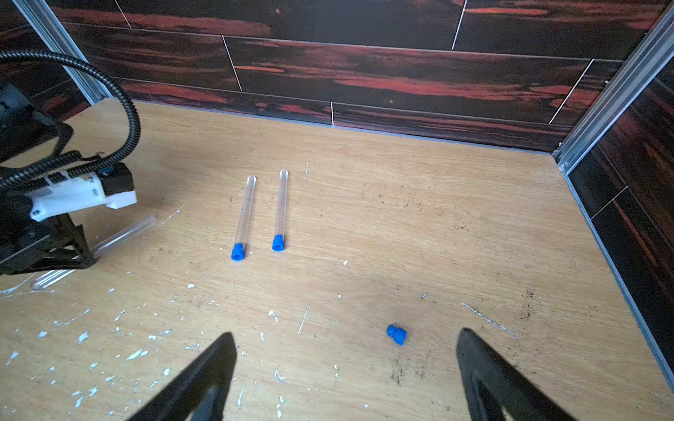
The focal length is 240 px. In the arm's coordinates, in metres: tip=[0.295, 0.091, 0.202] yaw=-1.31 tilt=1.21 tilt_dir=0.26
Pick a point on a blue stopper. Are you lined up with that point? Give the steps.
Blue stopper: at (238, 251)
Where the gripper would land if lowered straight down: (343, 402)
Error right in the picture ≈ -0.147 m
Error up in the picture ≈ 0.153 m
Picture right, in the arm's axes = (cos(yaw), sin(yaw)) = (cos(-1.31), sin(-1.31)) = (0.258, -0.966)
Picture up, in the arm's axes = (-sin(yaw), cos(yaw)) = (0.966, 0.258)
Move = error right × picture right + error up × picture up = -0.147 × (0.258, -0.966) + 0.153 × (0.966, 0.258) = (0.110, 0.181) m
New position = tip + move = (0.295, 0.091) + (0.110, 0.181) = (0.405, 0.272) m
Distance to move = √(0.110² + 0.181²) = 0.212 m
Lined up (within 0.02 m)? 0.212 ≥ 0.02, so no
